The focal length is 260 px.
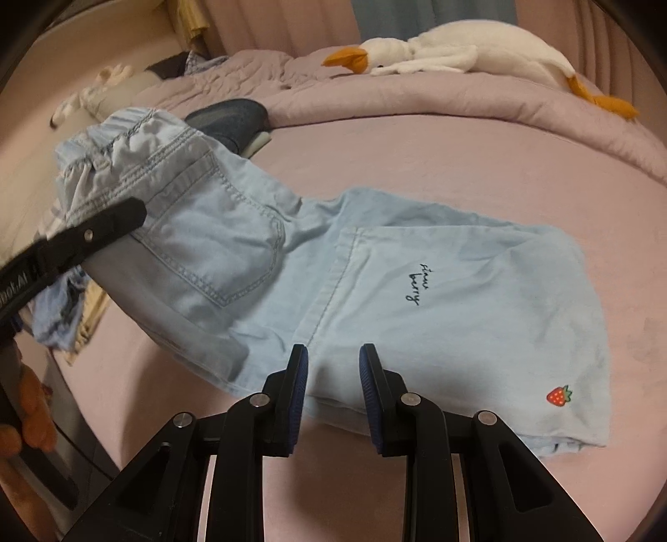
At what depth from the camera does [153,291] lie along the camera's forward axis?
0.396 feet

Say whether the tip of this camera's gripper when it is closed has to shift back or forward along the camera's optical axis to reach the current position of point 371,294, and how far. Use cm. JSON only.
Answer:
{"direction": "forward", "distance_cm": 5.3}

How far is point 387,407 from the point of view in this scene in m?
0.075

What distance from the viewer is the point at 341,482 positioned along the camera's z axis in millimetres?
119

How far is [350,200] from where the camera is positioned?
0.776 feet

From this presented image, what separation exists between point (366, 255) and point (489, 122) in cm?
39.7

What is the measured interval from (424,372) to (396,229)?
0.118 meters

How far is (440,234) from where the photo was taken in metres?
0.187

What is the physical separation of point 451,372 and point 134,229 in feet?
0.620

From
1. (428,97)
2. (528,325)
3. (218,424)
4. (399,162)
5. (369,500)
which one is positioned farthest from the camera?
(428,97)

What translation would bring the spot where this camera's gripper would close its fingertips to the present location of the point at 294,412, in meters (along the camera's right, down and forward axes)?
(-0.014, 0.005, -0.052)

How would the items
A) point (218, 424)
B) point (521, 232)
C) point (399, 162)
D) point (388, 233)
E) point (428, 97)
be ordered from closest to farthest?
1. point (218, 424)
2. point (521, 232)
3. point (388, 233)
4. point (399, 162)
5. point (428, 97)

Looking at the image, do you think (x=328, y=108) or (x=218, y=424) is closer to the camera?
(x=218, y=424)

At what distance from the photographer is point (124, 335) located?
238 mm

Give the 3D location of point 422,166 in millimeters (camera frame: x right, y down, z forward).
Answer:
(111, -150, 284)

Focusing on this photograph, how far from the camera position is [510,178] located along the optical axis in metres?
0.238

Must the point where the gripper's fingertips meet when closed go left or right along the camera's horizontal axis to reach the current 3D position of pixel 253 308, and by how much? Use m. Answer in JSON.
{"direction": "left", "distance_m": 0.062}

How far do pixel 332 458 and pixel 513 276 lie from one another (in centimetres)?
16.6

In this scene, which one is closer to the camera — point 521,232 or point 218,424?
point 218,424

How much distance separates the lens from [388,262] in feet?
0.633

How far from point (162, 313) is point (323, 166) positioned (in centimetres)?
29.5

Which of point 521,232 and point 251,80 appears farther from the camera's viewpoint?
point 251,80

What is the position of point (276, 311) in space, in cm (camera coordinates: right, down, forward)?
(-4.3, 1.9, 19.2)

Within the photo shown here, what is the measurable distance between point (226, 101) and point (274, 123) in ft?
0.410

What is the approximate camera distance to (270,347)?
0.564ft

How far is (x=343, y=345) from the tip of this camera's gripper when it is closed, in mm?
38

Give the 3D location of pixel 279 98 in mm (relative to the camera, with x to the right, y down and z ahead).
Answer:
(-119, -419, 457)
